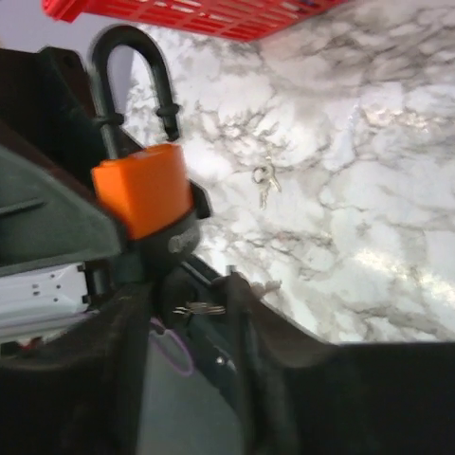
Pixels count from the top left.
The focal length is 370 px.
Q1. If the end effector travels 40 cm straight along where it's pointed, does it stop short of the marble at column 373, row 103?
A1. no

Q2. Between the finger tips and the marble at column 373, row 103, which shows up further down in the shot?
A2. the finger tips

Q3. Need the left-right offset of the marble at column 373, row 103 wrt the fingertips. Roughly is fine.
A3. right by 16 cm

